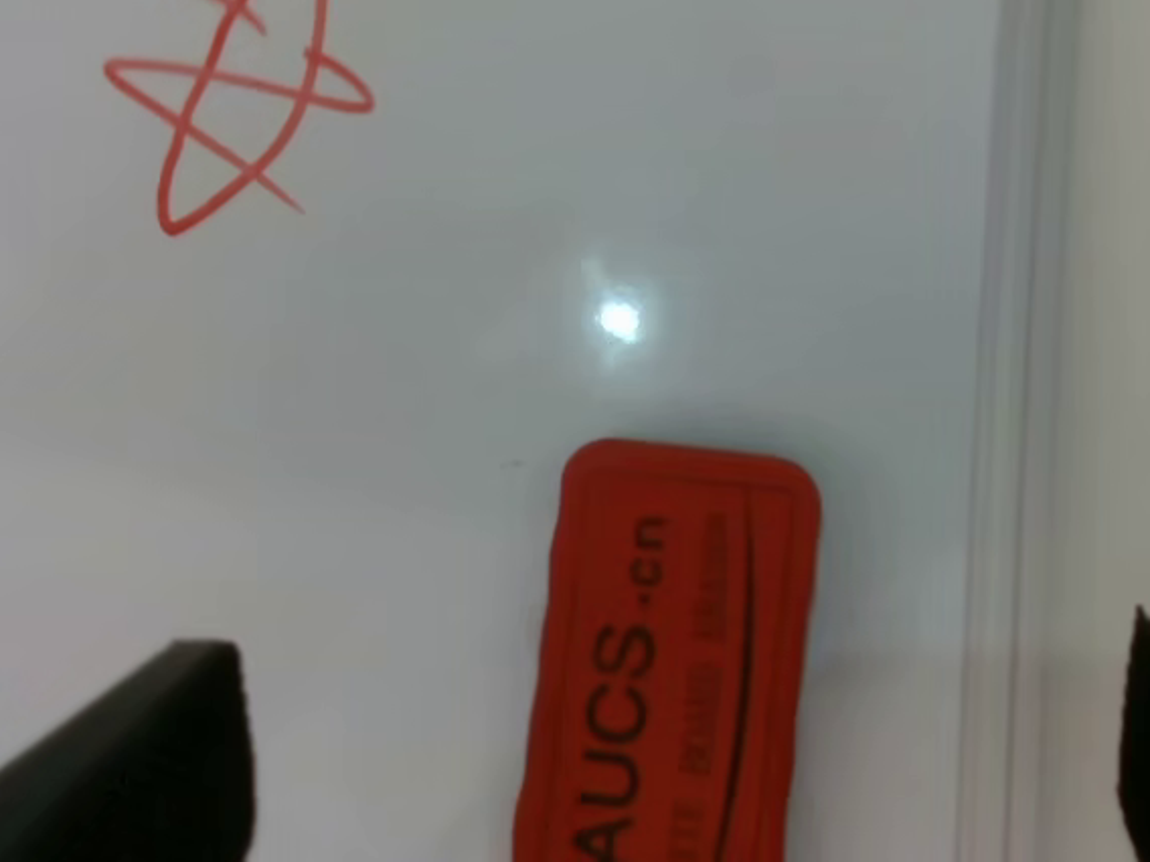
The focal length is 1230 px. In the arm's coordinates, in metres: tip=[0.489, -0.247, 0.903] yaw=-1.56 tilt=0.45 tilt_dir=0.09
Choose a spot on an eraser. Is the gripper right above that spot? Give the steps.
Eraser: pixel (679, 670)
Where the gripper would land: (665, 556)
Gap right in the image ≈ 0.003 m
Gap up in the image ≈ -0.023 m
Image right, in the arm's axes = (cos(yaw), sin(yaw)) = (cos(-1.56), sin(-1.56)) = (0.011, -1.000)
Image up, in the arm's axes = (-sin(yaw), cos(yaw)) = (1.000, 0.011)
Move = gap right * image right + gap up * image up = 0.003 * (0.011, -1.000) + (-0.023) * (1.000, 0.011) = (-0.023, -0.003) m
New position = tip + move = (0.489, -0.247) + (-0.023, -0.003) = (0.466, -0.250) m
Length of the move = sqrt((-0.023)^2 + (-0.003)^2) = 0.023 m
Lined up (within 0.02 m)? 0.023 >= 0.02, so no
